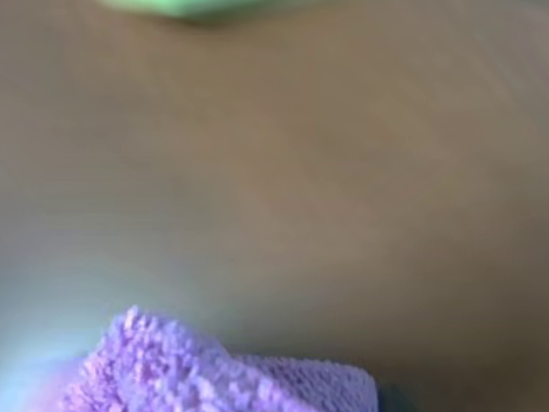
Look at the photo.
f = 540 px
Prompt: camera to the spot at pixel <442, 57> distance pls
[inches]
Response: ~13.7 inches

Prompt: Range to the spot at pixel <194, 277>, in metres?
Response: ~0.312 metres

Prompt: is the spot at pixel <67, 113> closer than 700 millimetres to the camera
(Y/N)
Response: Y

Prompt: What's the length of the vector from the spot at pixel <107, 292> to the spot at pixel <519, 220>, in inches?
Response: ~9.4 inches

